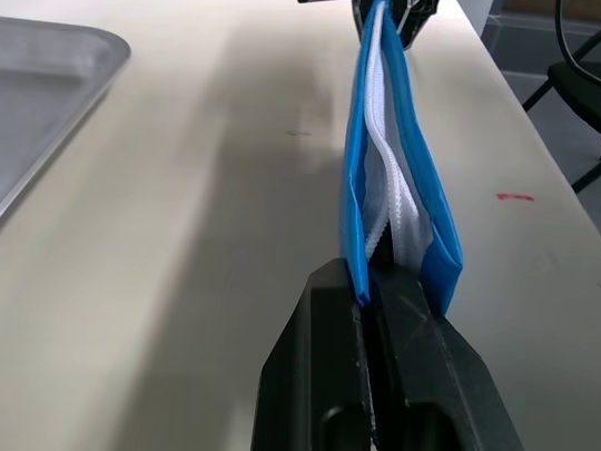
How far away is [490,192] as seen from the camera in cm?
22.5

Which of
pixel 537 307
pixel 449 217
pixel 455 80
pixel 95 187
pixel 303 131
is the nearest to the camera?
pixel 449 217

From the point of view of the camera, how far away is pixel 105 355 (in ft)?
0.486

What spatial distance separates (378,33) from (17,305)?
156 millimetres

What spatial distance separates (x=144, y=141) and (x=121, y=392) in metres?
0.143

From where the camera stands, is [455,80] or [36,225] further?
[455,80]

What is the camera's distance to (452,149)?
0.254 metres

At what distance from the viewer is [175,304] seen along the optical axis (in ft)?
0.535

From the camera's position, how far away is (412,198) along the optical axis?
0.287ft

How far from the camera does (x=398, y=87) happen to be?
0.111 meters

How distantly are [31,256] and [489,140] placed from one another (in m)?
0.247

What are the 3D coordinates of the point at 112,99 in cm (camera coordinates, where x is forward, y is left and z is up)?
(27.2, 11.5, 7.7)

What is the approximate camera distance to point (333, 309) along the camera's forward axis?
0.229 ft

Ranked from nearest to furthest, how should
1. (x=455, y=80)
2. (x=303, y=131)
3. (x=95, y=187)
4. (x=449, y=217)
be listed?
(x=449, y=217), (x=95, y=187), (x=303, y=131), (x=455, y=80)

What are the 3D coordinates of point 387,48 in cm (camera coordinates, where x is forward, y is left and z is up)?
(12.7, -2.5, 5.2)

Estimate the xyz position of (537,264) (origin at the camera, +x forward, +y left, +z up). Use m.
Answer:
(0.189, -0.104, -0.017)

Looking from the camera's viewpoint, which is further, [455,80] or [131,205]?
[455,80]

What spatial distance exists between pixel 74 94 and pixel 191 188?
0.120 m

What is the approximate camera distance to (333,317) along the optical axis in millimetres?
68

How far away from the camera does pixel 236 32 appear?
35.8cm

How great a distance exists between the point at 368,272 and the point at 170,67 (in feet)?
0.899

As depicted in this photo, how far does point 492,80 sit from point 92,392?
0.326 m

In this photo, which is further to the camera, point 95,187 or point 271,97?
point 271,97
